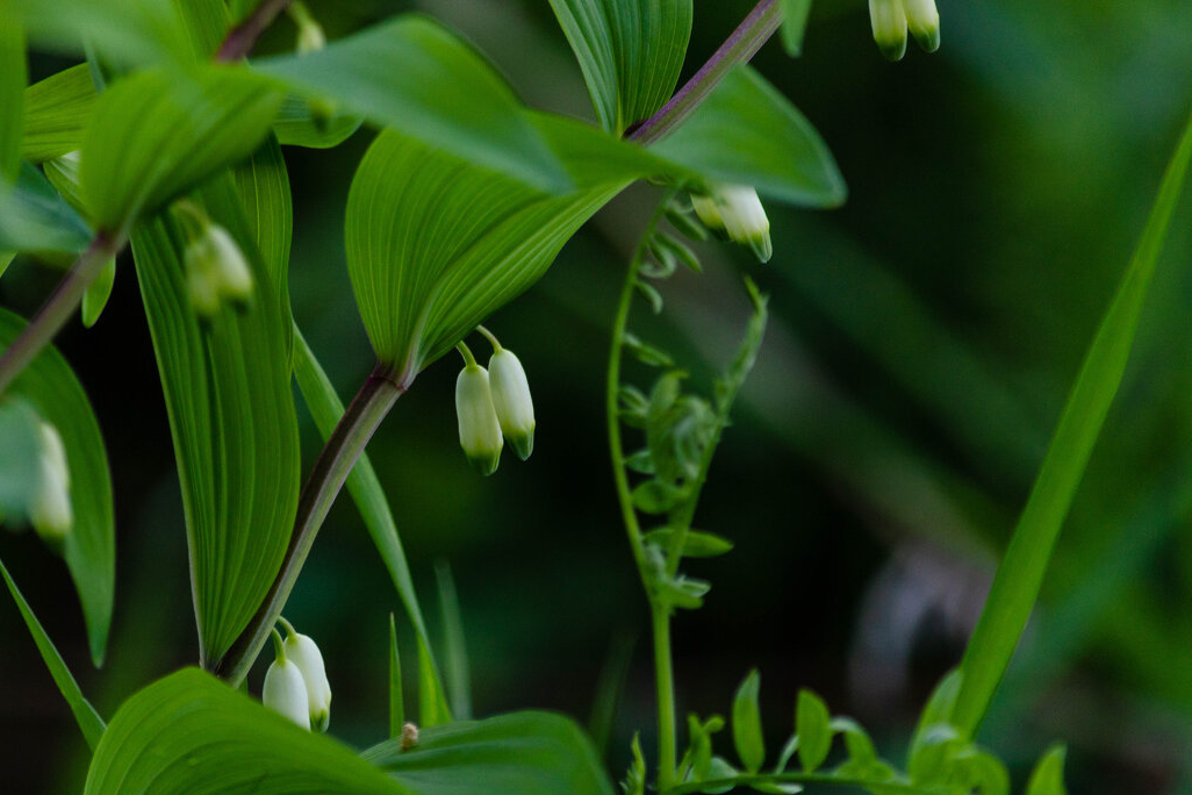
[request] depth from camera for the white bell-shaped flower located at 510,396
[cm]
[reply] 31.6
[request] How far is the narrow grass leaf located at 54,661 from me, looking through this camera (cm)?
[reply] 33.4
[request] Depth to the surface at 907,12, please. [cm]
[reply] 29.8
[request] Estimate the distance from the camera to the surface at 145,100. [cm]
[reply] 23.4
